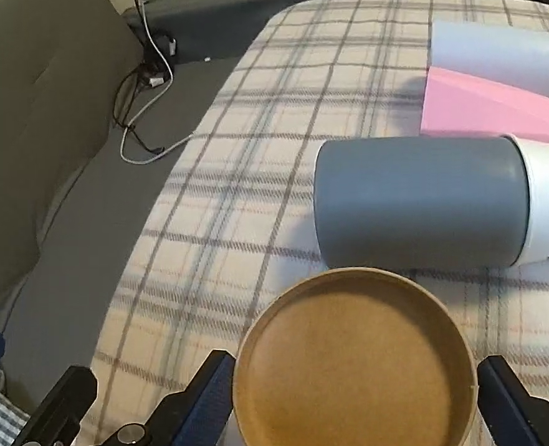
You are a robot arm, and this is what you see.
**Quick one: the brown paper cup @ <356, 395> nearer the lens than the spot at pixel <77, 250>? Answer yes or no.**
Yes.

**Which is closer: the spot at pixel <57, 330>, the spot at pixel <177, 20>?**
spot at pixel <57, 330>

**Quick one: the spot at pixel <144, 438> or the spot at pixel <239, 138>, which is farther out from the camera?**
spot at pixel <239, 138>

**The spot at pixel <248, 408> nearer to the lens than the spot at pixel <74, 134>? Answer yes or no.**
Yes.

